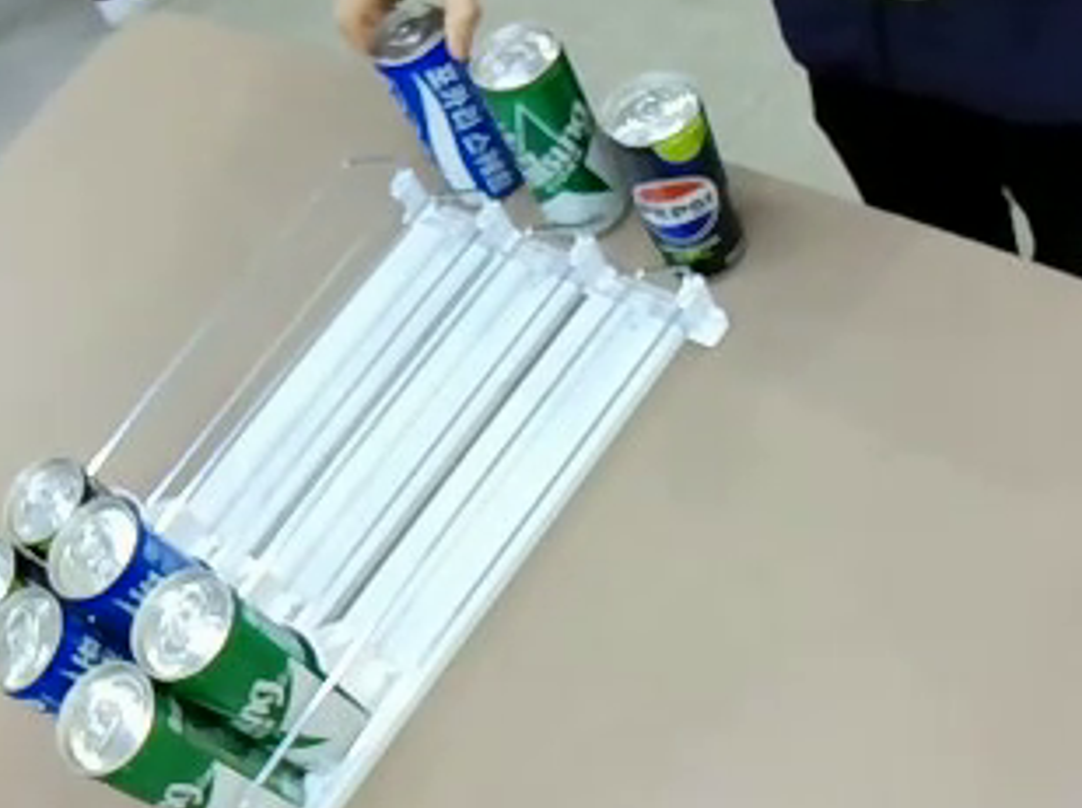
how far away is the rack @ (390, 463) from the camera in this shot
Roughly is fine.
700 millimeters

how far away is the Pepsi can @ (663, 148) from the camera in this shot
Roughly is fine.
611 millimeters

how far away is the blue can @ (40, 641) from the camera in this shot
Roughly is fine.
543 millimeters

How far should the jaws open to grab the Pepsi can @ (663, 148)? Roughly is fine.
47 millimeters

